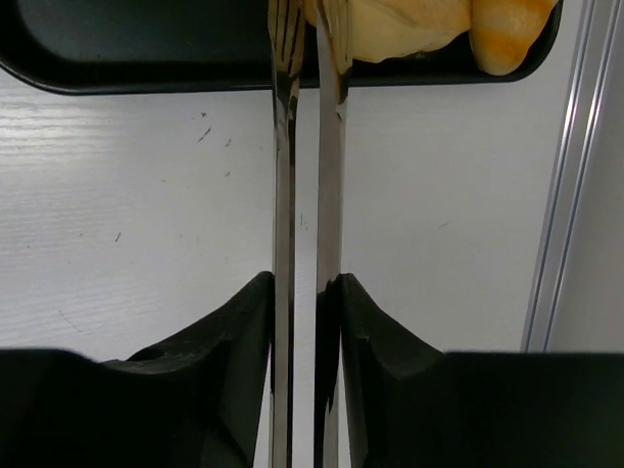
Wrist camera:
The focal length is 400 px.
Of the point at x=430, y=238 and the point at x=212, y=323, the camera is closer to the point at x=212, y=323.
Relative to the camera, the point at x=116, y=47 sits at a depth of 0.209 metres.
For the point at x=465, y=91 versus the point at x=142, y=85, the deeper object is the point at x=465, y=91.
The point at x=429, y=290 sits 0.342 metres from the camera.
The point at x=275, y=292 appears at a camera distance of 0.138 metres.
